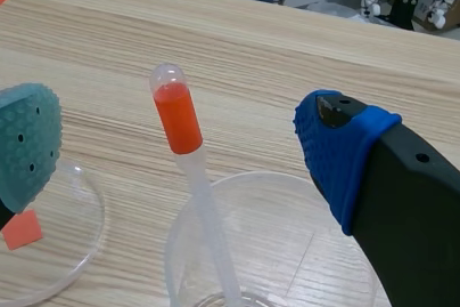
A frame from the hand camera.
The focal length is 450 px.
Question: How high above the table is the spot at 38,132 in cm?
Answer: 14.9cm

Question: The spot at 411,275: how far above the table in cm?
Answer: 15.7cm

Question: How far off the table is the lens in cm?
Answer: 23.9cm

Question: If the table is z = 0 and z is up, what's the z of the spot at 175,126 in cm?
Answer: 13.2cm

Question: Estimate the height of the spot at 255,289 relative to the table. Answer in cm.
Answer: 1.7cm

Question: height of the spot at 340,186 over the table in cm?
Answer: 15.0cm

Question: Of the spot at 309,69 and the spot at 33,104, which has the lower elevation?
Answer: The spot at 309,69

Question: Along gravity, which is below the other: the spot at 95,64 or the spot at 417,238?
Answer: The spot at 95,64

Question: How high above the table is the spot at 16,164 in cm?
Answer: 14.8cm

